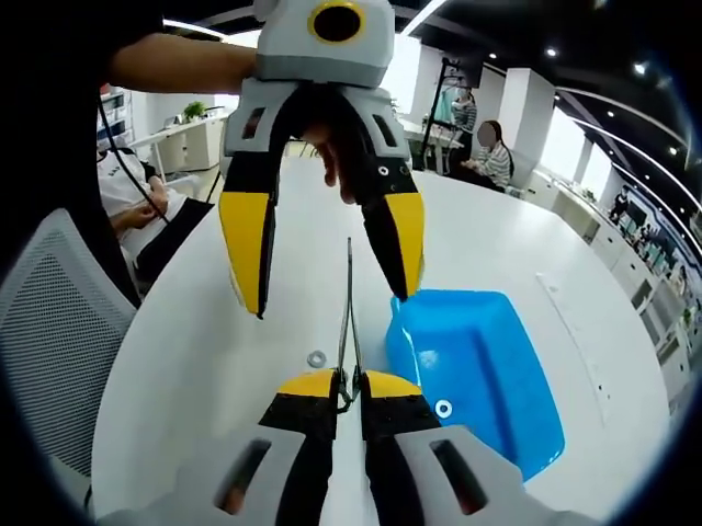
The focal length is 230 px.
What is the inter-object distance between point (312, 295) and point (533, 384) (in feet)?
0.74

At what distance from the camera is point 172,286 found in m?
0.21

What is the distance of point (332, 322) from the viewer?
211mm

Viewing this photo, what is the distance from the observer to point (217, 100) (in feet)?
8.91

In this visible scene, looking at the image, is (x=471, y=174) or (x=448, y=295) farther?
(x=471, y=174)

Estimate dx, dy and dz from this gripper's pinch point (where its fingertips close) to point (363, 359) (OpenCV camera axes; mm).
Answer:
(6, 16, 60)

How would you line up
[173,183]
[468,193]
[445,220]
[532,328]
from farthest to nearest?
[173,183]
[468,193]
[445,220]
[532,328]

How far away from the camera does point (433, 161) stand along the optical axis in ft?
6.59

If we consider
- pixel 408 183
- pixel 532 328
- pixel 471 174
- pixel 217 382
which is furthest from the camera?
pixel 471 174

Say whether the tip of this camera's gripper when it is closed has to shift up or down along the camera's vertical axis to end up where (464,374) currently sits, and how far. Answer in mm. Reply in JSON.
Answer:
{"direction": "down", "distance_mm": 35}

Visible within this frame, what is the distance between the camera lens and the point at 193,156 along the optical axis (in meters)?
2.38

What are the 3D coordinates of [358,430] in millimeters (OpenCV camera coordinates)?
(4, 118, 139)

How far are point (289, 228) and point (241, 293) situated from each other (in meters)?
0.25

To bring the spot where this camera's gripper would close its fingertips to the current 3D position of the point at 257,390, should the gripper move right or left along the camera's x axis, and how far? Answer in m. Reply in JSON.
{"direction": "left", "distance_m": 0.077}

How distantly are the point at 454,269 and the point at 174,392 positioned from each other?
0.35 meters

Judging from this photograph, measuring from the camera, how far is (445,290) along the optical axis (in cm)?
18.3

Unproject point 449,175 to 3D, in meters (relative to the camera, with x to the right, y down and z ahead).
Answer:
(0.926, -0.883, 1.957)

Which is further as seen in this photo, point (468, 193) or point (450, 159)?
point (450, 159)

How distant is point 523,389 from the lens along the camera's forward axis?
13.6 cm

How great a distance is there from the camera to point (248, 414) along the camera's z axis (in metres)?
0.13

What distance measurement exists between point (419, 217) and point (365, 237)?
225 mm

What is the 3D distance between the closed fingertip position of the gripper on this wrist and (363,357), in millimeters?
64

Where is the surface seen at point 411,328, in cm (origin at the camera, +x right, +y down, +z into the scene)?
(5.4, 5.5, 20.1)

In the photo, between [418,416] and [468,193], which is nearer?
[418,416]

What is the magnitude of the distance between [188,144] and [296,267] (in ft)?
11.20

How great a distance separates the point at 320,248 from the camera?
0.29 metres

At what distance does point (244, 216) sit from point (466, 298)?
18.7cm
